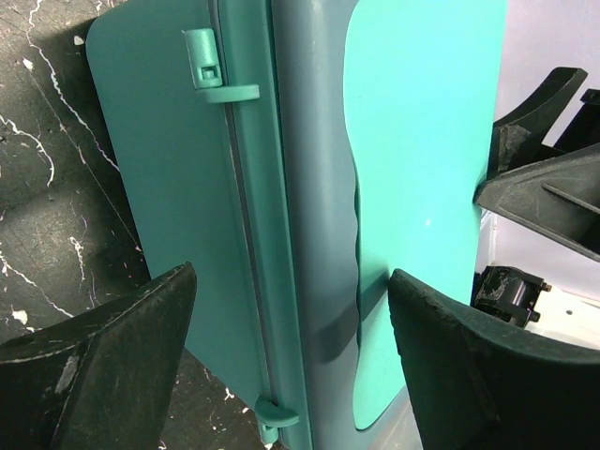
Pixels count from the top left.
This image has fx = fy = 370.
Query: How far is the spot at 72,87 from me, looking through this camera? (Unit: centimeters)
Result: Around 18.5 cm
Query: How far off is the spot at 443,119 from whoever took this picture? (Unit: centimeters)
Result: Around 14.7 cm
Query: Along the viewing direction, how far away is the spot at 280,120? (Unit: centimeters)
Result: Around 9.9 cm
Query: Can you tell how far the spot at 232,63 is from the camera? (Unit: centimeters)
Result: Around 9.7 cm
Query: Is the spot at 114,330 more remote from the camera than the spot at 45,377?
Result: Yes
Query: Depth estimate for the spot at 504,344, please. (Unit: centimeters)
Result: Around 7.1 cm
Query: need distance the spot at 280,120 to the spot at 232,63
(Unit: centimeters)
Result: Around 1.9 cm
